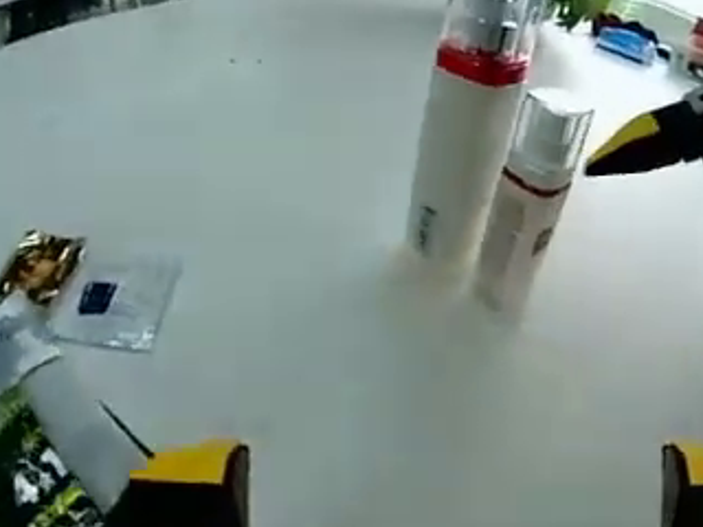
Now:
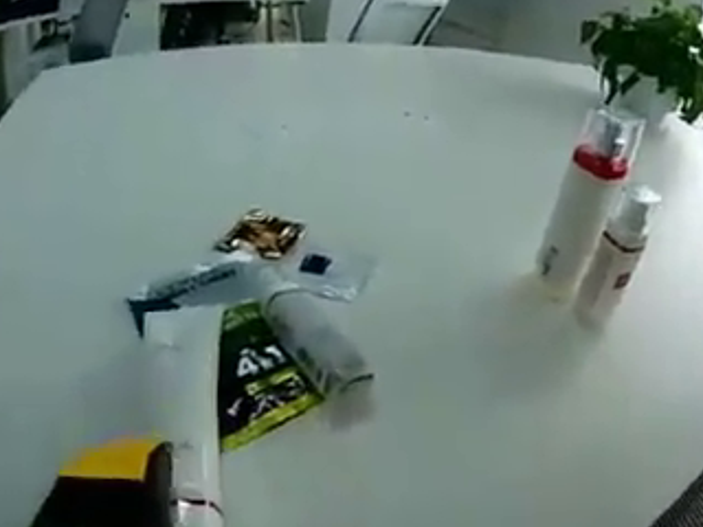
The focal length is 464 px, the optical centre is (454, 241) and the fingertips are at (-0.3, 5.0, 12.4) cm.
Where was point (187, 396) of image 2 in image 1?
out of view
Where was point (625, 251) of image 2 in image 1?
[541, 195]
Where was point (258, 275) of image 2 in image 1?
[17, 338]
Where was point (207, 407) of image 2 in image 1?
out of view
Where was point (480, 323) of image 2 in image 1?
[341, 338]
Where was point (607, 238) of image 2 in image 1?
[510, 178]
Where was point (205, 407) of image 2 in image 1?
out of view
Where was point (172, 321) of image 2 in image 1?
out of view
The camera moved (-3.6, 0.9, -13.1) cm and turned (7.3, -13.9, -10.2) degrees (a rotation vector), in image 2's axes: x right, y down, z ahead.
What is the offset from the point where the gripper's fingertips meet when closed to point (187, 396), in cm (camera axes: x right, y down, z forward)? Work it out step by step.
In image 1: out of view, so can't triangulate
Estimated depth ≈ 22.1 cm
Right of the camera ≈ -15.1 cm
Down from the camera ≈ 8.8 cm
From the fingertips = (right, down, depth) − fingertips = (-15.1, 8.8, 22.1) − (-0.3, 5.0, 12.4) = (-14.8, 3.8, 9.7) cm
Would the fingertips close on that exact spot? no
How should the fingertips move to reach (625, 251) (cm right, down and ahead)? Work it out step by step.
In image 1: (541, 195)
Lens distortion: too large to triangulate
Estimated depth ≈ 32.7 cm
Right of the camera ≈ 12.6 cm
Down from the camera ≈ 0.8 cm
From the fingertips = (right, down, depth) − fingertips = (12.6, 0.8, 32.7) − (-0.3, 5.0, 12.4) = (12.9, -4.2, 20.3) cm
Would the fingertips close on that exact spot? no
